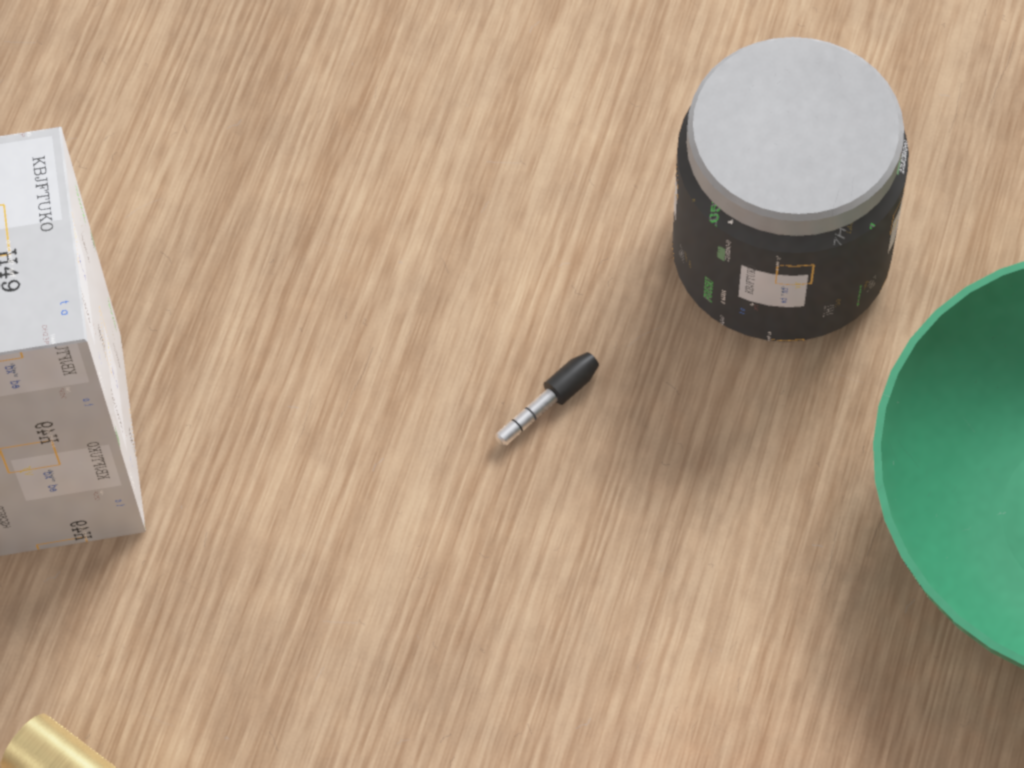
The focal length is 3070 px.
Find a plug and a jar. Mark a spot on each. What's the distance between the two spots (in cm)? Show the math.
Plug: at (552, 394), depth ~ 122.1 cm
Jar: at (788, 189), depth ~ 115.8 cm
Offset across the image ~ 11.7 cm
Depth offset = 122.1 - 115.8 = 6.3 cm
Total distance = sqrt(offset across the image**2 + depth offset**2) = sqrt(11.7**2 + 6.3**2) = 13.3 cm
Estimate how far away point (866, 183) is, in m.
1.159
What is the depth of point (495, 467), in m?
1.216
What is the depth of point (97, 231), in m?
1.270
